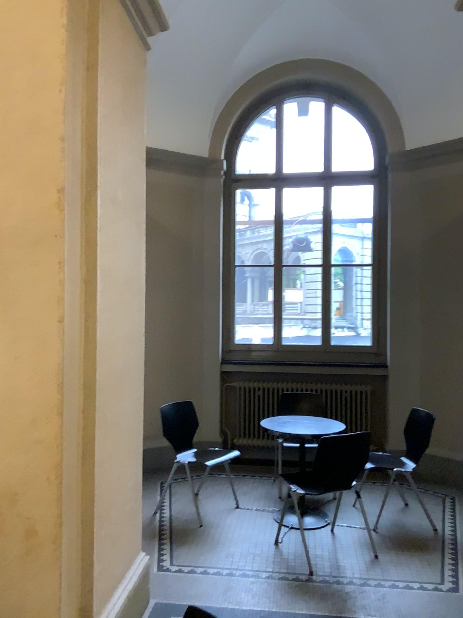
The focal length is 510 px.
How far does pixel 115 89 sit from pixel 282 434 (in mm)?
2591

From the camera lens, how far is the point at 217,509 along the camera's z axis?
4.07 meters

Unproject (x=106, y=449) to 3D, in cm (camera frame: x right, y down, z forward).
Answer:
(-56, 62, 226)

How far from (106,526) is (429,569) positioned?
2.08 metres

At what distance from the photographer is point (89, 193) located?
2.12 m

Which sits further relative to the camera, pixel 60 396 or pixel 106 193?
pixel 106 193

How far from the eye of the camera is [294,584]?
2959 mm

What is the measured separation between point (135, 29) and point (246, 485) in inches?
145

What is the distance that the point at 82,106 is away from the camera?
2.09 metres

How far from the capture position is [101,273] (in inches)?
86.2

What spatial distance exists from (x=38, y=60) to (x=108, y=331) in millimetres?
1104

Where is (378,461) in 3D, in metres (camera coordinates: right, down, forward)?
(1.10, 1.16, 3.86)

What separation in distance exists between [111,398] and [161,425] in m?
2.12

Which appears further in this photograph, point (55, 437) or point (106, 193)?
point (106, 193)

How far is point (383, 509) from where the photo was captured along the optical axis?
4039 millimetres

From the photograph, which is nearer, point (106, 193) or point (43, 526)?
point (43, 526)

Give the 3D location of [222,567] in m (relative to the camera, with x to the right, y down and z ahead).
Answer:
(-0.07, 1.60, 3.16)

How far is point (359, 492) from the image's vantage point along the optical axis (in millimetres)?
4391

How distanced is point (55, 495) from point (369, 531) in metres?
2.56

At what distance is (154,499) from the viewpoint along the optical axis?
4066 mm

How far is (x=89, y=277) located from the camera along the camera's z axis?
6.93ft
